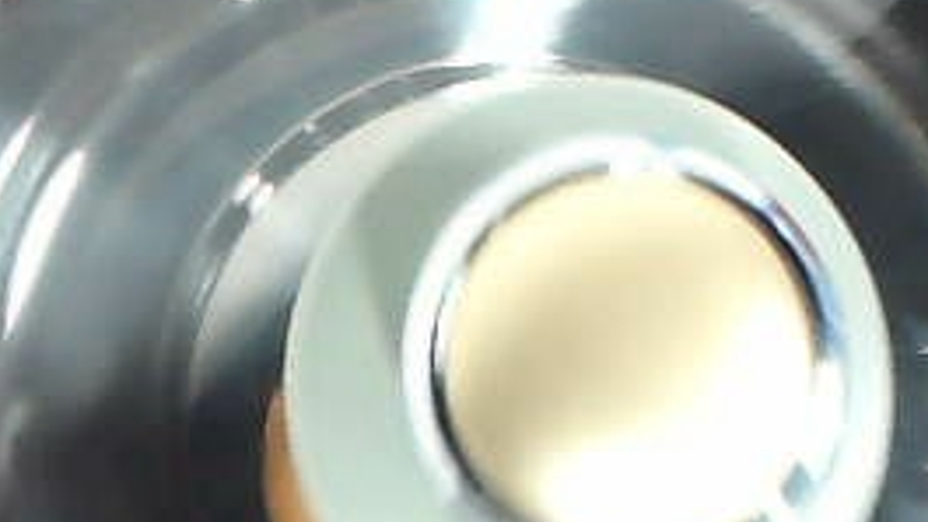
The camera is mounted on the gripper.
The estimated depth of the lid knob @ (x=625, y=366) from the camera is 16.2 centimetres.
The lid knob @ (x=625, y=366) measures 3.9 centimetres across.
